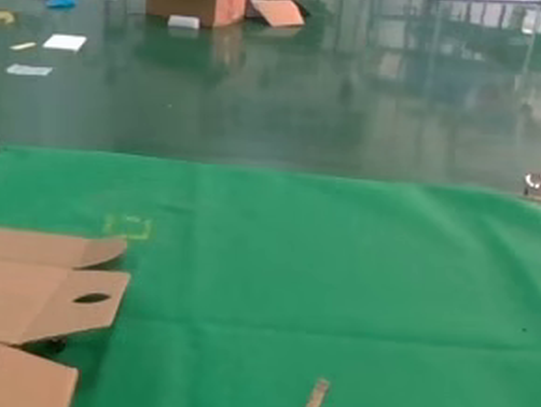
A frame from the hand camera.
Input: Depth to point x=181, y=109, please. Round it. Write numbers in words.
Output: three hundred four centimetres
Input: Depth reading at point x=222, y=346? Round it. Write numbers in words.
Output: fifty centimetres
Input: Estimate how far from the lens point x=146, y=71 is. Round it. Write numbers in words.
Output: three hundred thirty-seven centimetres
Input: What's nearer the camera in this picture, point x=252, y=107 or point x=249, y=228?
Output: point x=249, y=228
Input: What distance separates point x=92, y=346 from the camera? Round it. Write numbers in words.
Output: forty-eight centimetres
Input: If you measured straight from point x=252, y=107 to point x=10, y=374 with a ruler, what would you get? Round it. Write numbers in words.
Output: two hundred eighty-five centimetres
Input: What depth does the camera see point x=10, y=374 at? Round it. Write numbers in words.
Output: thirty-six centimetres
